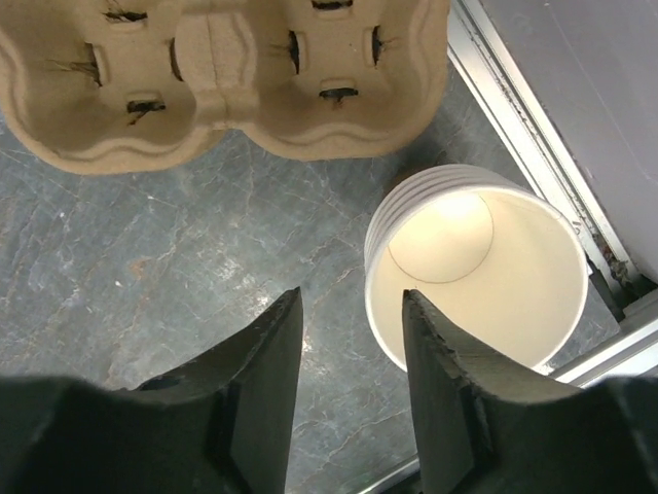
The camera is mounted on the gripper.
Q1. Which lies at a shorter distance from the camera: the spot at <477, 19> or the spot at <153, 54>?
A: the spot at <153, 54>
B: the spot at <477, 19>
A1. A

Q2. Depth of the spot at <656, 302> from the viewer?
A: 33.7 cm
B: 70.8 cm
A2. A

Q3. Estimate, in the real 3D scene, the distance from the spot at <477, 19> to the spot at <614, 168>.
A: 8.4 cm
B: 13.7 cm
A3. B

Q4. which of the spot at <518, 306> and the spot at <7, 281> does the camera see from farther away
A: the spot at <518, 306>
B: the spot at <7, 281>
A4. B

